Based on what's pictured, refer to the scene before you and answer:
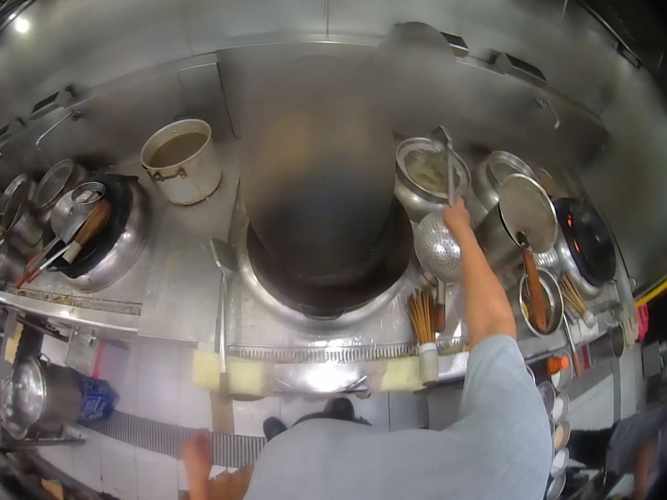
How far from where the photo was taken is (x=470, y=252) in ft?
1.720

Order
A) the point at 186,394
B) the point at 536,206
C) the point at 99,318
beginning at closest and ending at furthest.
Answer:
the point at 99,318
the point at 536,206
the point at 186,394

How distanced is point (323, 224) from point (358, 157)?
0.329m

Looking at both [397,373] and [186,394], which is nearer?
[397,373]

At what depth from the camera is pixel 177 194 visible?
91.0cm

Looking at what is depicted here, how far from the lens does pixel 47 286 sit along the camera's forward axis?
82.5cm

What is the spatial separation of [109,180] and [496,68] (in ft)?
6.124

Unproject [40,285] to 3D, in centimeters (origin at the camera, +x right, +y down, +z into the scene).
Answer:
(-152.0, 19.0, 82.5)

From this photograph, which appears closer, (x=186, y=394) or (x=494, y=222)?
(x=494, y=222)

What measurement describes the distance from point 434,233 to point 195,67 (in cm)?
114.0

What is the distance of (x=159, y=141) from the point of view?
87.6 cm

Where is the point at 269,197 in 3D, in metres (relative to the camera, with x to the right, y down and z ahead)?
(-0.231, -0.195, 0.989)

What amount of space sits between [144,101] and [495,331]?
142.6cm

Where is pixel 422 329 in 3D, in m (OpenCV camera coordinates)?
(0.276, 0.241, 0.799)

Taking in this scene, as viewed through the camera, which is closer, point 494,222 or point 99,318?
point 99,318

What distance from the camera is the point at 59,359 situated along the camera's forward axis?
1.150 m

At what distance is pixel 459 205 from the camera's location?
0.643 m

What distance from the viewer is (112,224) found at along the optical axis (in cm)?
84.0

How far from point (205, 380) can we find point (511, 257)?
125.1cm

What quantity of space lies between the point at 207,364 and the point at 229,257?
36.0cm

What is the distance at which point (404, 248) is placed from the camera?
718mm

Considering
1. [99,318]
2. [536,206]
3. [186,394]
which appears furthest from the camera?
[186,394]

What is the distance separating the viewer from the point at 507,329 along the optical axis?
0.394m
